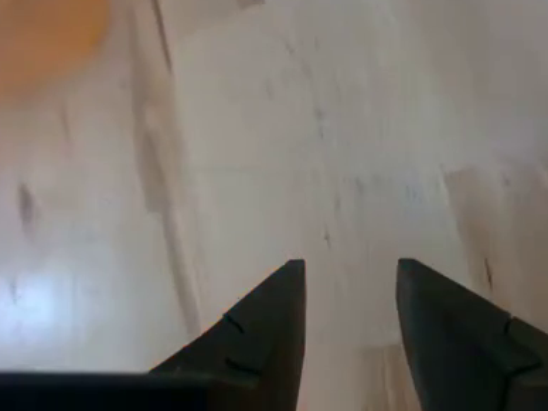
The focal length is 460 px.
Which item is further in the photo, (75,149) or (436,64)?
(75,149)

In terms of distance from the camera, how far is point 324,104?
15.7 centimetres

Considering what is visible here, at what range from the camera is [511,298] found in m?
0.13

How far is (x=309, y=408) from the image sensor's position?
152 millimetres

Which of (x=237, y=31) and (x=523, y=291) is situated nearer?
(x=523, y=291)

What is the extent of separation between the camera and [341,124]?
154 mm

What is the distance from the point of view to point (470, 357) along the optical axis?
0.07m

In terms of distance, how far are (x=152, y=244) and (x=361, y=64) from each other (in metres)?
0.10

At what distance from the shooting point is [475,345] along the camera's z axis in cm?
6.6

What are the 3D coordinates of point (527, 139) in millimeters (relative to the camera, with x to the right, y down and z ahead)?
(76, -20, 131)

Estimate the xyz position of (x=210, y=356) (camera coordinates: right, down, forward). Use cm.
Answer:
(-0.8, 2.0, 6.3)

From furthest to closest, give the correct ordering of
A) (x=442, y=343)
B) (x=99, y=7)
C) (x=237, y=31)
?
(x=99, y=7), (x=237, y=31), (x=442, y=343)

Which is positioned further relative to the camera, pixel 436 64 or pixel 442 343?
pixel 436 64

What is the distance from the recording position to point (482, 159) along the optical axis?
13.6cm

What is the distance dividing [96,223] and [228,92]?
2.99 inches

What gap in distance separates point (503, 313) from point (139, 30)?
174 millimetres

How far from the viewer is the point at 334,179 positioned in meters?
0.15

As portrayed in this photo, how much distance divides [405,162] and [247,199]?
5.7 centimetres

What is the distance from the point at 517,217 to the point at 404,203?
0.03m

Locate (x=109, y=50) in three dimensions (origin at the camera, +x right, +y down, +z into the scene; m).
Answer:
(-0.068, -0.065, 0.196)

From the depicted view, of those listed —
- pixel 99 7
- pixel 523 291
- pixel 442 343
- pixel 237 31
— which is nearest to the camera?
pixel 442 343

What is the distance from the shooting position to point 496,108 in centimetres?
13.5

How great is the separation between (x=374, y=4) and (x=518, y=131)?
64mm
